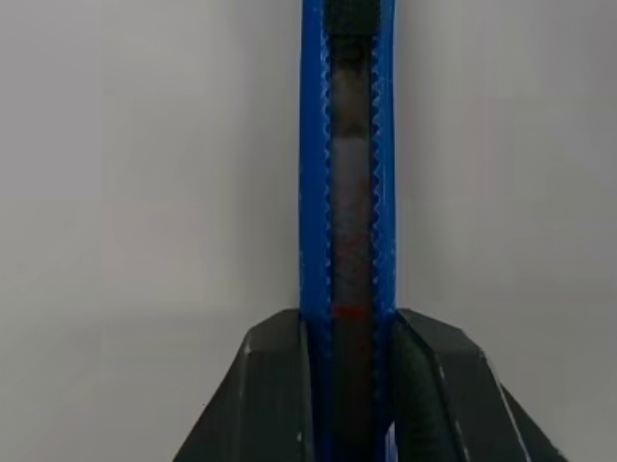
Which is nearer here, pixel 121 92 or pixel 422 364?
pixel 422 364

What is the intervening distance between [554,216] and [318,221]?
0.146ft

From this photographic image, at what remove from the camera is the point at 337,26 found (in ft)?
0.324

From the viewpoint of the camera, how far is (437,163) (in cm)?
10.9

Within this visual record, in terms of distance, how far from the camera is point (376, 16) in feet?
0.325

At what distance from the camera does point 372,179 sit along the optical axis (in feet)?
0.313

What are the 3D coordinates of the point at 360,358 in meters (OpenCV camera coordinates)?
(0.008, 0.019, 0.092)

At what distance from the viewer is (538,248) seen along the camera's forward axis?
0.109 meters

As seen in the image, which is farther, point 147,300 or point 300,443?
point 147,300

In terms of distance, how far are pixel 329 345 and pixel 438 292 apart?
24mm

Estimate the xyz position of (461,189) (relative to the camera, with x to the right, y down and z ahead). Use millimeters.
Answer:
(26, -7, 109)

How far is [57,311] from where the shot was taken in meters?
0.104

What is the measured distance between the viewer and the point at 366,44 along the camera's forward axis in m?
0.098

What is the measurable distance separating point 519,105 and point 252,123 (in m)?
0.047

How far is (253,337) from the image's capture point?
0.266 feet

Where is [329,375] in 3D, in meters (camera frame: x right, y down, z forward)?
(0.003, 0.021, 0.092)

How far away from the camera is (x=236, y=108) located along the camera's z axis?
0.109 metres

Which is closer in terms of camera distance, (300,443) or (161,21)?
(300,443)

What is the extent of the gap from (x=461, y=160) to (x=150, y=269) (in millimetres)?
56

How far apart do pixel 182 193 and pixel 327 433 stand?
4.6 cm
